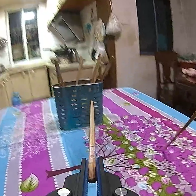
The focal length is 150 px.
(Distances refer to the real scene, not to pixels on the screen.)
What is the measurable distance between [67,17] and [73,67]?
1042 mm

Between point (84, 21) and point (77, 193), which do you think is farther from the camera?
point (84, 21)

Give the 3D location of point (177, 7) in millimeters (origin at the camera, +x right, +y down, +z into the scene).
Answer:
(1294, -1554, 1961)

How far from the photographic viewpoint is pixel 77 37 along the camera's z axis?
2350 millimetres

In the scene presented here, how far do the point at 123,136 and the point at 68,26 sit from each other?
2291mm

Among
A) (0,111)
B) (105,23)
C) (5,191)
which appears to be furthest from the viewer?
(105,23)

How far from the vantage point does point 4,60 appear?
2955 millimetres

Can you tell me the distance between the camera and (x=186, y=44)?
2110mm

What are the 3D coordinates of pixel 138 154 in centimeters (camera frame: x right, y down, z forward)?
(10.3, 13.6, 34.9)

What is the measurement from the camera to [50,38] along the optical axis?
3324mm

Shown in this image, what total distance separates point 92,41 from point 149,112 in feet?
5.842

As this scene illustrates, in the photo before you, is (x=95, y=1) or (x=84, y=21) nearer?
(x=95, y=1)

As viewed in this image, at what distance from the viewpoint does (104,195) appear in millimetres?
73

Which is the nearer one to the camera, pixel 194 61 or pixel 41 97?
pixel 194 61

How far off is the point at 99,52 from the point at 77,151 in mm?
1519

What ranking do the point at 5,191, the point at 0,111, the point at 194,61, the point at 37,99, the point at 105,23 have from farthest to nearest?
the point at 37,99, the point at 194,61, the point at 105,23, the point at 0,111, the point at 5,191

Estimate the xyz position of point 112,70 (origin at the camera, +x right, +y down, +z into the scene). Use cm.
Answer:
(16.7, -32.0, 176.0)

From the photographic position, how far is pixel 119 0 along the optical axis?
4.995ft

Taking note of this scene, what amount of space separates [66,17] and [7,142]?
2.308 meters

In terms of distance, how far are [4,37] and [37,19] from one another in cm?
90.0

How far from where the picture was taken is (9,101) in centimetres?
226.1

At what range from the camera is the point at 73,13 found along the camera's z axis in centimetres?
223.4

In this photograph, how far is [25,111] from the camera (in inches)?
25.88
